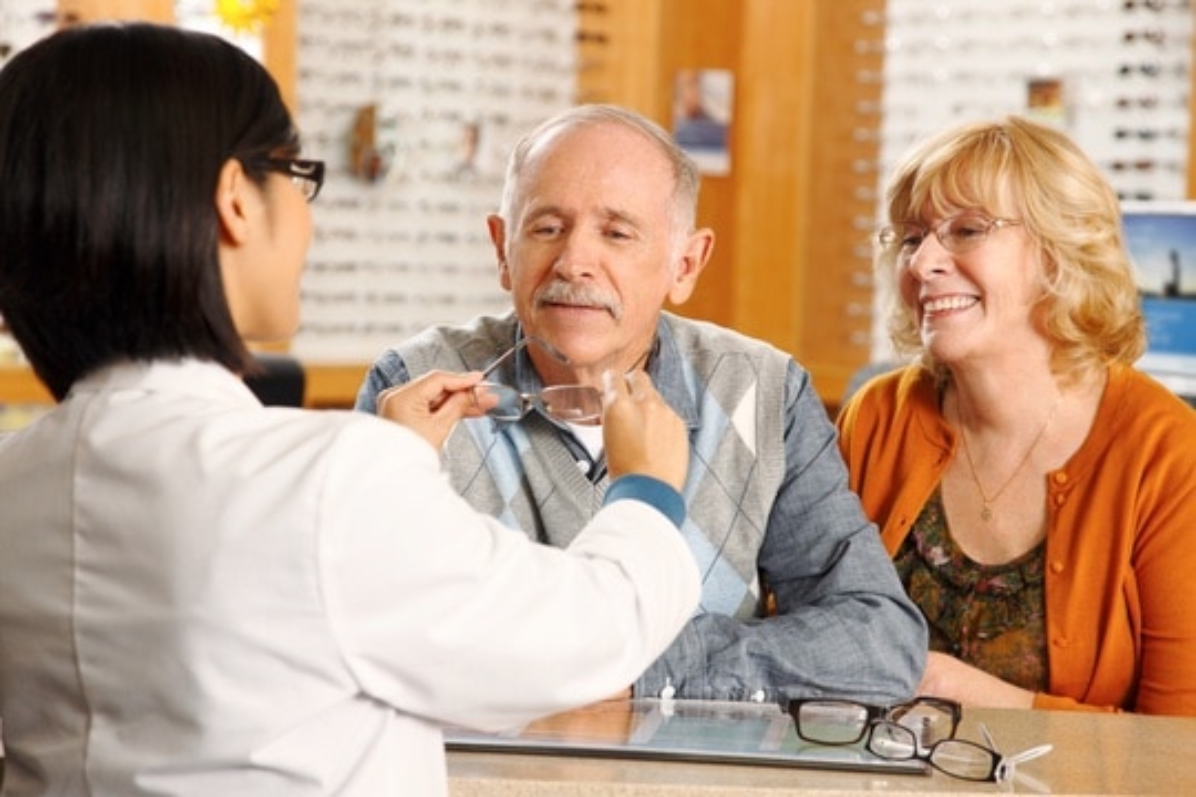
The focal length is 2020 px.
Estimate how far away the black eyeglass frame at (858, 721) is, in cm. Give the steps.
Edge pixels: (792, 719), (962, 719)
True size ≈ 18.0 cm
Apparent size = 962 - 792 = 170 px
Distance = focal length * true size / apparent size = 2020 * 18.0 / 170 = 213.9 cm
